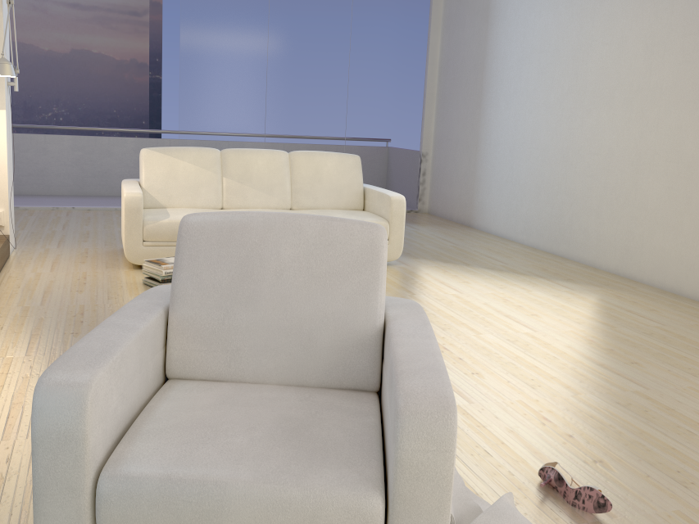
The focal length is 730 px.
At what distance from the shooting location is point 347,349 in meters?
2.08

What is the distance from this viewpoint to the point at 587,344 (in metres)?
4.01

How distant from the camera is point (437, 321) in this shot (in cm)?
429

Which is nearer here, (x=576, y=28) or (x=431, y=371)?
(x=431, y=371)

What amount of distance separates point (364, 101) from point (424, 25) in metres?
1.18

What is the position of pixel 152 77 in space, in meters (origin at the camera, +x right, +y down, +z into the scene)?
(-4.17, -3.92, 15.19)

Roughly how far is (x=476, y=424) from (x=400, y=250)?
120 inches

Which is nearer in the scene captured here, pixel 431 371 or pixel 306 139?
pixel 431 371

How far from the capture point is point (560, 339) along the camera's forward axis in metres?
4.07

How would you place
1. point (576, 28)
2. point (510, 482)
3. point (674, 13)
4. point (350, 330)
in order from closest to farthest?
point (350, 330) < point (510, 482) < point (674, 13) < point (576, 28)

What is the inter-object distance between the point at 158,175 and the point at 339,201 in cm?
151

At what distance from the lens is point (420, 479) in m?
1.55

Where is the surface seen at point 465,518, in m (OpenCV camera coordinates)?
(0.28, 0.62, 1.79)

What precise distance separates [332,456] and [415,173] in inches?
304

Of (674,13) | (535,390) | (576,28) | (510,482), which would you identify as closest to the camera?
(510,482)

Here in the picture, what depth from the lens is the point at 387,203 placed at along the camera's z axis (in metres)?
5.80

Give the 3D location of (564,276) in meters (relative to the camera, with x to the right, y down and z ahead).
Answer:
(1.69, 0.11, 5.80)

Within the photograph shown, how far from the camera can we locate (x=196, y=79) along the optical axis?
8.08 m

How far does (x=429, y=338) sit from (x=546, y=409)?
4.30ft

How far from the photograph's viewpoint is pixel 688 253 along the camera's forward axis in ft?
17.3

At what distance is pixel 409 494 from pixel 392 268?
4.22 metres

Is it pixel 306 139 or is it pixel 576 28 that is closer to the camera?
pixel 576 28

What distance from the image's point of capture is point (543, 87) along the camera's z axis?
22.6 ft
